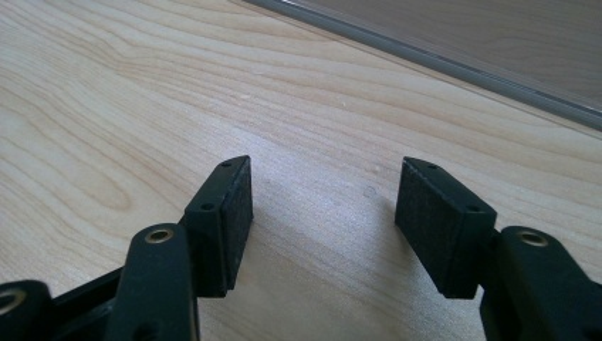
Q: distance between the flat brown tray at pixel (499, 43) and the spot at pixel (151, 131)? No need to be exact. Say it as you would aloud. Seventeen centimetres
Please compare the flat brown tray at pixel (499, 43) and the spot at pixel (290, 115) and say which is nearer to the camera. The spot at pixel (290, 115)
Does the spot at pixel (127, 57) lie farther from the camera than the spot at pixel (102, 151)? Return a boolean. True
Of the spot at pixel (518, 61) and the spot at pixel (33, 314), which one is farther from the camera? The spot at pixel (518, 61)
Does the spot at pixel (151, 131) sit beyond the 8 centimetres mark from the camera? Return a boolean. True
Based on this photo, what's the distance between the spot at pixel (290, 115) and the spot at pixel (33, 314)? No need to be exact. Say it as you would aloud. Ten centimetres
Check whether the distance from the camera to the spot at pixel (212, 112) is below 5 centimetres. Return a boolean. False
